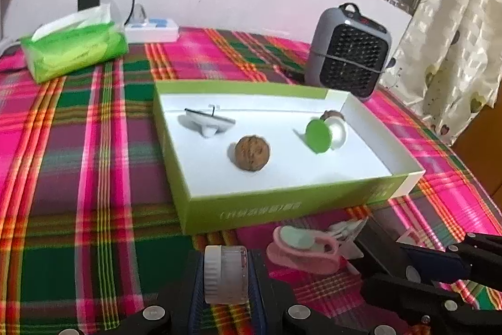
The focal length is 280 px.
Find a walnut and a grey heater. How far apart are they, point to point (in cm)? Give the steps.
Walnut: at (252, 152), depth: about 21.3 cm
Grey heater: at (351, 52), depth: about 32.3 cm
Offset across the image: about 21.6 cm
Depth offset = 32.3 - 21.3 = 11.0 cm
Straight-line distance = sqrt(offset across the image^2 + depth offset^2) = sqrt(21.6^2 + 11.0^2) = 24.2 cm
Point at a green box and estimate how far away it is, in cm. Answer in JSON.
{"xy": [293, 206], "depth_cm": 18.9}
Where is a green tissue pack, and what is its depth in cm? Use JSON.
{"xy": [74, 52], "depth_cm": 28.7}
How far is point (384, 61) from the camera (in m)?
0.328
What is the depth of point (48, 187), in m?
0.179
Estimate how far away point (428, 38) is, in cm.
58.5
